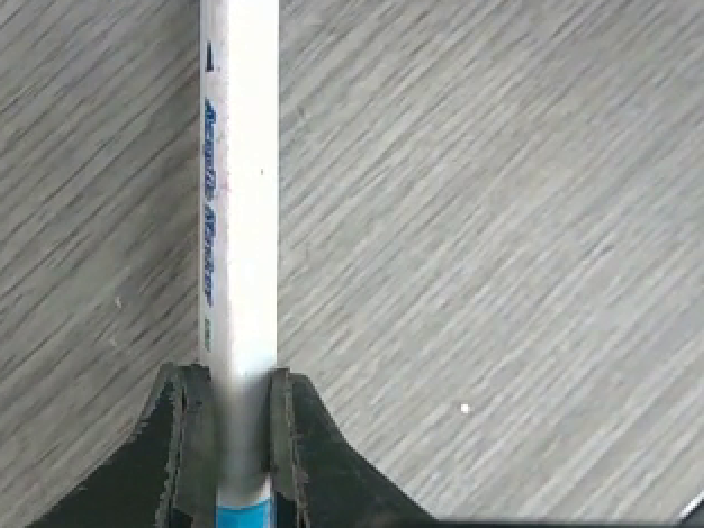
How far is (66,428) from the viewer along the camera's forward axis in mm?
167

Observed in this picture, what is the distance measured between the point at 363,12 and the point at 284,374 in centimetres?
7.5

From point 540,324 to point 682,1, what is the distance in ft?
0.239

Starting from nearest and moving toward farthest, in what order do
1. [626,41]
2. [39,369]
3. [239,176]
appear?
[239,176], [39,369], [626,41]

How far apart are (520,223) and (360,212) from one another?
0.034 meters

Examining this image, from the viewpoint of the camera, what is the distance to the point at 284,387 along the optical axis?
130 millimetres

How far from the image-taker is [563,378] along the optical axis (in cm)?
19.5

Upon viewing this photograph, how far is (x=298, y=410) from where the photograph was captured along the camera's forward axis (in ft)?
0.392

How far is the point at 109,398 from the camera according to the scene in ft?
0.551

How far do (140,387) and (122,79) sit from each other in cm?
5.9

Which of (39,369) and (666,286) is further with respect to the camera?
(666,286)

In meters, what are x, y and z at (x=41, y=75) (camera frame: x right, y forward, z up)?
(-0.057, 0.157, 0.035)

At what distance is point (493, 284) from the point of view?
187 mm

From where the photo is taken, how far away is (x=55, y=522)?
80 mm

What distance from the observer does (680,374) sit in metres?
0.202

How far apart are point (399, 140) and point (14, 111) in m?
0.074

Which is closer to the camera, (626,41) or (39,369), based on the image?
(39,369)

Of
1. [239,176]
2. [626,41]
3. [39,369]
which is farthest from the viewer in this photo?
[626,41]

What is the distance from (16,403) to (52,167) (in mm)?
46

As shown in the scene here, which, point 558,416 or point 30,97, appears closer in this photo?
point 30,97

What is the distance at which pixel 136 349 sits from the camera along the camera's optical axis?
168 millimetres

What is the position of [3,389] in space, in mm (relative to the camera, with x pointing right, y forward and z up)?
(-67, 162, -24)

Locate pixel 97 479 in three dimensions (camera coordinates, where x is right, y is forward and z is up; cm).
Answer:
(-2.7, 9.2, -2.3)
